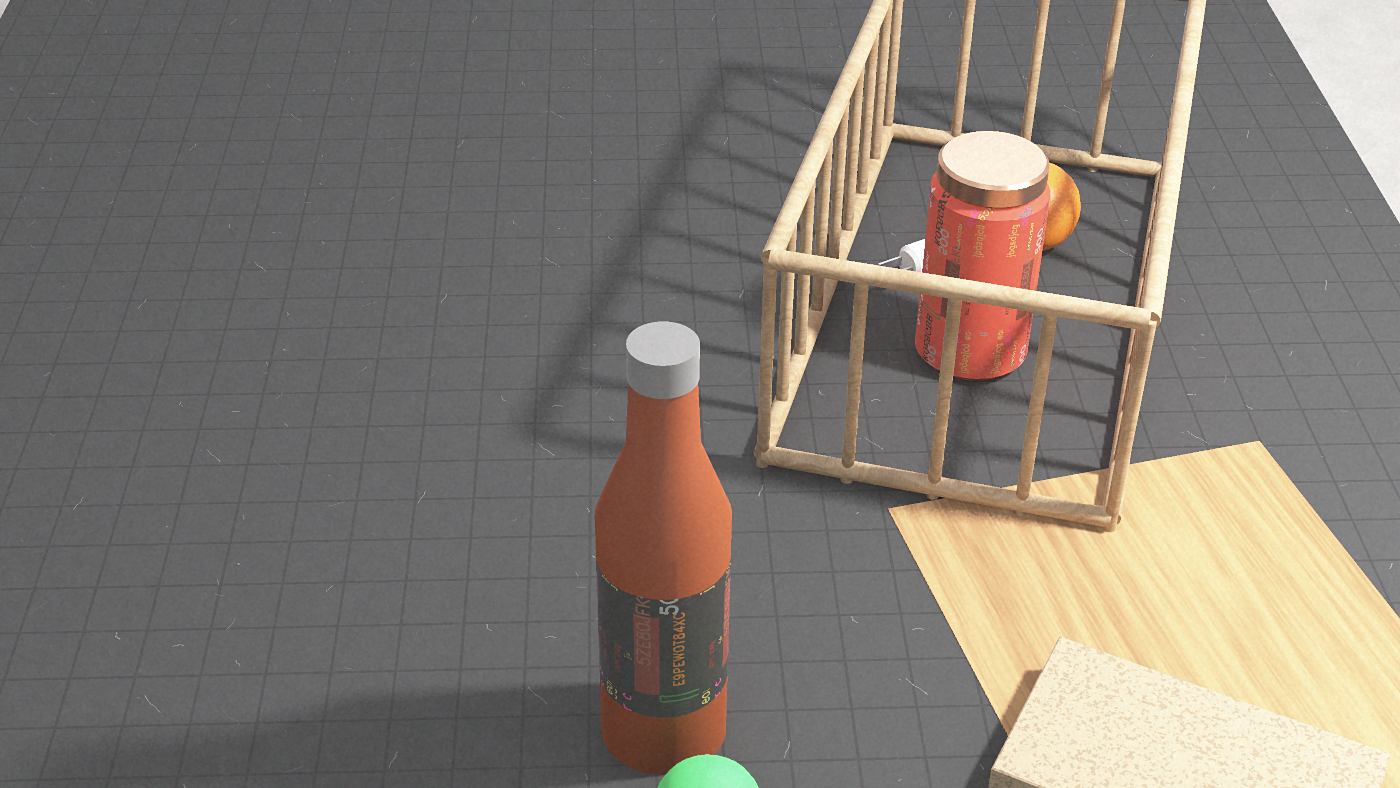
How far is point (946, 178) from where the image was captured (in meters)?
1.057

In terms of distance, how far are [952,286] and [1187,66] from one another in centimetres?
28.0

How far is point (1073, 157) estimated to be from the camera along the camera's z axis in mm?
1309

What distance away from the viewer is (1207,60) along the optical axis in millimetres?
1441

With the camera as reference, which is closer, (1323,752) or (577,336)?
(1323,752)

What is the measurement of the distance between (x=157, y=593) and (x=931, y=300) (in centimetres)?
46.1

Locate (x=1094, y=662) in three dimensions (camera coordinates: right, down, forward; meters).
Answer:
(0.191, 0.130, 0.918)

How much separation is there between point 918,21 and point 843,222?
32.4cm

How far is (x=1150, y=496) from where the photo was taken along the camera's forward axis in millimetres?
1049

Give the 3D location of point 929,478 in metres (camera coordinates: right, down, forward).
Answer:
(0.125, 0.046, 1.038)

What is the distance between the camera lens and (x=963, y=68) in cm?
129.1

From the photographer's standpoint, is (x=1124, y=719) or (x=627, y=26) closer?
(x=1124, y=719)

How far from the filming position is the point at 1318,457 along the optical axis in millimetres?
1077

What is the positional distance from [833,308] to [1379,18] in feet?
6.882

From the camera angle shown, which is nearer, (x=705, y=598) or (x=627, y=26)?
(x=705, y=598)

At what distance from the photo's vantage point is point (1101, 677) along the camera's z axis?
910 mm

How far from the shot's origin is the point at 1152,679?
0.909 metres

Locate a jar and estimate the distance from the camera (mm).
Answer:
(984, 245), 1062 mm
